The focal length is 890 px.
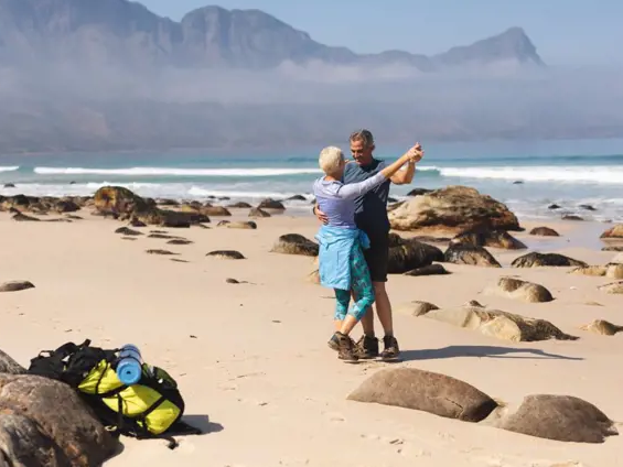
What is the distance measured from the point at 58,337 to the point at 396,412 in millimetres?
3584

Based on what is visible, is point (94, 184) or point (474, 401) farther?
point (94, 184)

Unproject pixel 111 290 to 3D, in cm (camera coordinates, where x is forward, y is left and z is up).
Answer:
(1091, 244, -69)

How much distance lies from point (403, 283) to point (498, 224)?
10.4 m

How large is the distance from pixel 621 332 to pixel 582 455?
4.59m

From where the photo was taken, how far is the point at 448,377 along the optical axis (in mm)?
6033

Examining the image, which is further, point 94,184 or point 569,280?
point 94,184

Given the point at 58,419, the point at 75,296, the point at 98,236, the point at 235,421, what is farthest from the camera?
the point at 98,236

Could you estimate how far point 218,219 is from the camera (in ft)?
82.0

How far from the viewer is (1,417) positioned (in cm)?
442

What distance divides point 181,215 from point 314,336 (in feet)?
46.2

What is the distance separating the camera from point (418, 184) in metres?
46.8

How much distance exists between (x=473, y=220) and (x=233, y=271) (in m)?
10.5

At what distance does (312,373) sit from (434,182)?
1669 inches

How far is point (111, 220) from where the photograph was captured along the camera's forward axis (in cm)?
2349

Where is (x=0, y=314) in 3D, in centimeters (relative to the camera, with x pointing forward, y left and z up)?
(899, 314, -82)

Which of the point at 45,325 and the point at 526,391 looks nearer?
the point at 526,391

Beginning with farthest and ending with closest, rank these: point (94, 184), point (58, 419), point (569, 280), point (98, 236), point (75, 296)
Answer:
1. point (94, 184)
2. point (98, 236)
3. point (569, 280)
4. point (75, 296)
5. point (58, 419)

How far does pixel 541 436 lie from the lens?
211 inches

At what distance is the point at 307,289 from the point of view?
11588mm

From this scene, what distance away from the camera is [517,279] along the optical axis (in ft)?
41.0

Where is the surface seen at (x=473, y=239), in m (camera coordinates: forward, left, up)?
(18.43, -3.33, -0.12)

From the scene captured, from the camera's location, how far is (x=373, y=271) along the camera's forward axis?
23.8 ft
